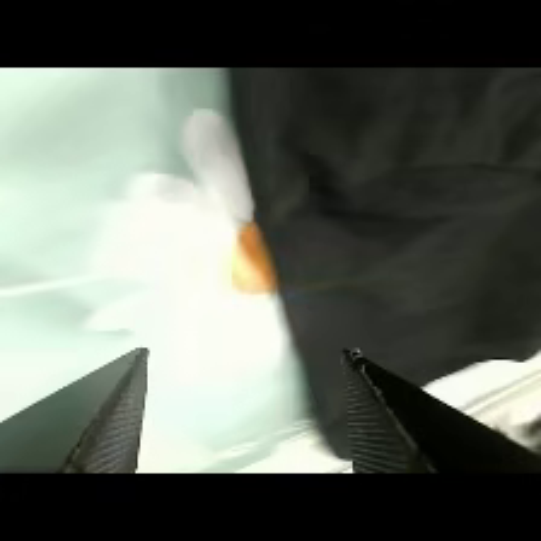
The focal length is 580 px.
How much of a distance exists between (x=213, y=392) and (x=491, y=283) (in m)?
0.169

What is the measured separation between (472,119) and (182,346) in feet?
0.417

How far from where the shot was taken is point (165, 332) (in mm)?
181

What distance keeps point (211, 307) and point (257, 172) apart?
49 millimetres

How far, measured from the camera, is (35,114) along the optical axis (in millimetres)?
118

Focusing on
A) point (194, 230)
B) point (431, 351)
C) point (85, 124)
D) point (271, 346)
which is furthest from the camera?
point (431, 351)

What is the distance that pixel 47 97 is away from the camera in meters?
0.117

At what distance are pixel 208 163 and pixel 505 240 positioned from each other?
0.187 metres

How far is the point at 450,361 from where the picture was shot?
0.341 metres

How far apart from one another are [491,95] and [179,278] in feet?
0.412

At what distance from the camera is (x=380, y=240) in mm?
217

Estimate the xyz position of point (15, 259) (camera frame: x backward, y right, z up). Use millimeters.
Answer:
(-135, -55, 5)

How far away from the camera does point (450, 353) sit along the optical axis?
1.095 ft

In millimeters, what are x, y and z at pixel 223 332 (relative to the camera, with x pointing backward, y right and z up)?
(-198, -10, -18)

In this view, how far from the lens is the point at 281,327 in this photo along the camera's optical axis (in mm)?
217

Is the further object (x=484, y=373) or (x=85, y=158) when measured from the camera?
(x=484, y=373)

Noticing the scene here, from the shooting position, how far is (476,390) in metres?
0.408

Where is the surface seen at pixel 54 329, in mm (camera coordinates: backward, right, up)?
(-155, -53, -13)

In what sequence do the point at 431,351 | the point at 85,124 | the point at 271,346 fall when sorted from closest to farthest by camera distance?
the point at 85,124 → the point at 271,346 → the point at 431,351

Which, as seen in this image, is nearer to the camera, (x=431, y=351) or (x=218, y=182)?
(x=218, y=182)

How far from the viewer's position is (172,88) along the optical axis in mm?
131

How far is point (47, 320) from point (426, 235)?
5.97 inches
